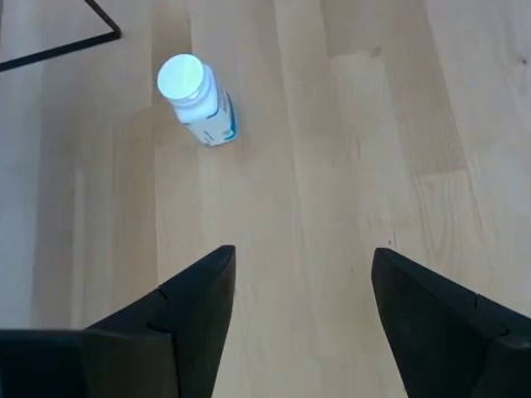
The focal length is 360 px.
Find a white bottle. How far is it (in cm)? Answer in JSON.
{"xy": [189, 87], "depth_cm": 27.1}
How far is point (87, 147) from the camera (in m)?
0.384
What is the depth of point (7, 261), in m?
0.376
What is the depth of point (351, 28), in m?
0.344
